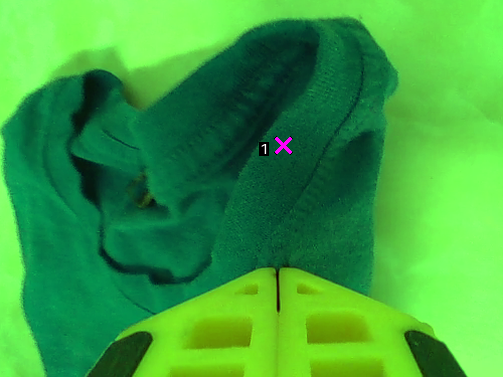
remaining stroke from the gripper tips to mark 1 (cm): 2
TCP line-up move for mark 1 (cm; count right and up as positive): [0, 3]
